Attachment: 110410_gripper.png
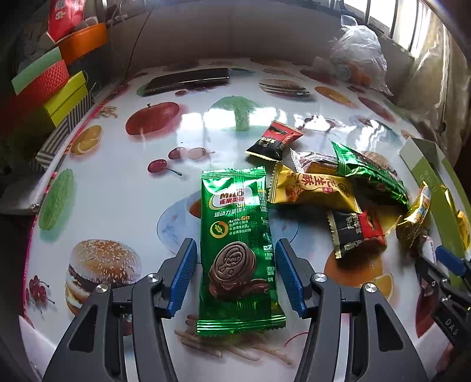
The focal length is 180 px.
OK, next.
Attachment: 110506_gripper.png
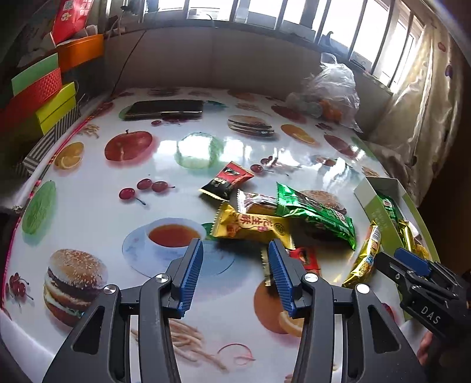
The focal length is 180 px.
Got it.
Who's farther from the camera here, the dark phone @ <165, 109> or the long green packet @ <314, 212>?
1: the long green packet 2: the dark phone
2

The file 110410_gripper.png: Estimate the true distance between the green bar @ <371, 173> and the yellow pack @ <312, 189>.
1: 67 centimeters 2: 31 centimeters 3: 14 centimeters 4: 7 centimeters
4

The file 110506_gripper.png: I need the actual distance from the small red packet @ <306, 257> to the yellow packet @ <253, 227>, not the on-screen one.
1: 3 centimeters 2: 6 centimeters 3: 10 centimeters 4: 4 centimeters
2

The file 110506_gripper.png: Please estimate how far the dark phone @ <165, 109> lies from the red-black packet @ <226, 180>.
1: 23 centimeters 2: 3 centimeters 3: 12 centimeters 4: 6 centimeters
1

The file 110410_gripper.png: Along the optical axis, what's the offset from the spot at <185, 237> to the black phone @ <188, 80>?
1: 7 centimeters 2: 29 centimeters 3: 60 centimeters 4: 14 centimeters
4

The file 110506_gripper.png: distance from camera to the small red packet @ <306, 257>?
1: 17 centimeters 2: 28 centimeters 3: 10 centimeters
1

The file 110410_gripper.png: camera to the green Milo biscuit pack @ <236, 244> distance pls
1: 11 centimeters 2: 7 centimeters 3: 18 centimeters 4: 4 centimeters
1

